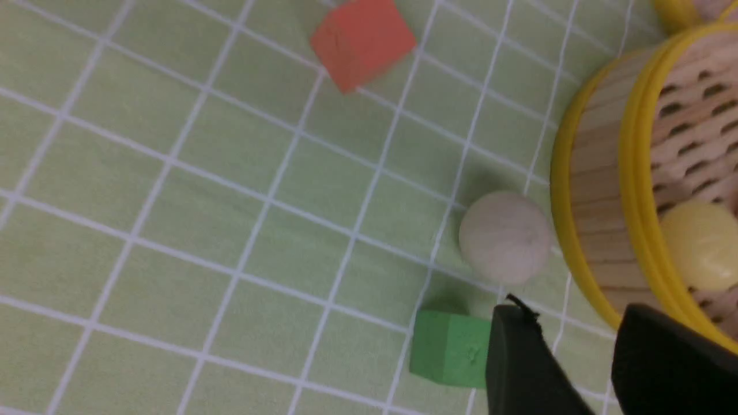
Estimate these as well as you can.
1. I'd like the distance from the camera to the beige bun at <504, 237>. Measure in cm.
About 26.5cm.
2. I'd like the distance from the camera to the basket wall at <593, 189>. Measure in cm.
About 29.7cm.
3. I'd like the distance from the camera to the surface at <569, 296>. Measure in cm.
About 32.2cm.
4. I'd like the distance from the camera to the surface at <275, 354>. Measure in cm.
About 24.7cm.
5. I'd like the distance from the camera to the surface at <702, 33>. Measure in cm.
About 30.6cm.
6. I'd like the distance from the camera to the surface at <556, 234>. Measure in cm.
About 32.4cm.
